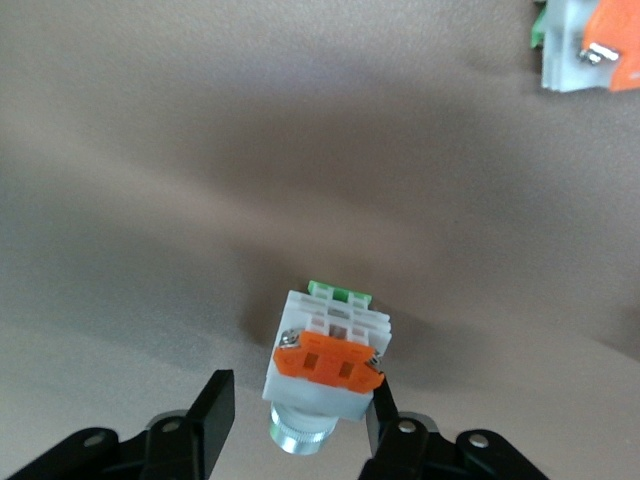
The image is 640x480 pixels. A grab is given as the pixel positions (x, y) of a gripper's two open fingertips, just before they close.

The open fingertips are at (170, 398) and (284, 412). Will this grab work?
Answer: No

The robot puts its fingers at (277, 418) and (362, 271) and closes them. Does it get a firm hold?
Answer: Yes

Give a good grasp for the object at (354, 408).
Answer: [[245, 337], [387, 374]]

